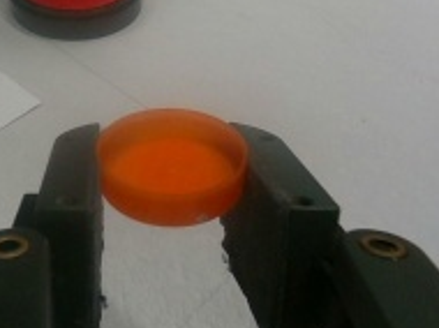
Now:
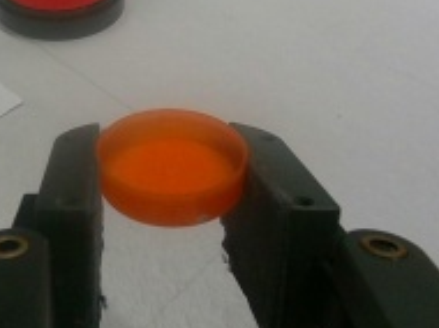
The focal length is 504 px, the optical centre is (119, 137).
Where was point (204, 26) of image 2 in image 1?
[223, 27]
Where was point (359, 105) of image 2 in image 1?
[383, 108]
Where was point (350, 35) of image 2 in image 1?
[371, 37]
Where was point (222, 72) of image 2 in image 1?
[243, 74]
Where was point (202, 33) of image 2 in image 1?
[221, 34]
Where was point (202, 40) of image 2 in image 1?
[221, 41]
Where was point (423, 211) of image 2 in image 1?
out of view
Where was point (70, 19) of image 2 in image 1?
[87, 19]
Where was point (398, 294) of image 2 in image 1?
on the gripper
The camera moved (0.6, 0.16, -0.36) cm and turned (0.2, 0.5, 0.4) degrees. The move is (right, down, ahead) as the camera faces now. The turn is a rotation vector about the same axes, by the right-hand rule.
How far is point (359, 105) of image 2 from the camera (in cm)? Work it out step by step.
In image 1: (383, 108)
Lens distortion: small
Corrected for the turn = (383, 108) rotated by (-0.2, -0.5, -0.4) degrees = (377, 108)
Parallax in x = 377 − 359 = 18 px
Pixels from centre = 377 − 119 = 258 px
Depth = (focal length × move right − pixels from centre × move ahead) / parallax = (504 × 0.6 − 258 × (-0.36)) / 18 = (302.4 − (-92.88)) / 18 = 395.28 / 18 = 22.0 cm
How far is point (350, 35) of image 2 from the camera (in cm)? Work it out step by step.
In image 1: (371, 37)
Lens distortion: small
Corrected for the turn = (371, 37) rotated by (-0.2, -0.5, -0.4) degrees = (365, 38)
Parallax in x = 365 − 350 = 15 px
Pixels from centre = 365 − 119 = 246 px
Depth = (focal length × move right − pixels from centre × move ahead) / parallax = (504 × 0.6 − 246 × (-0.36)) / 15 = (302.4 − (-88.56)) / 15 = 390.96 / 15 = 26.1 cm
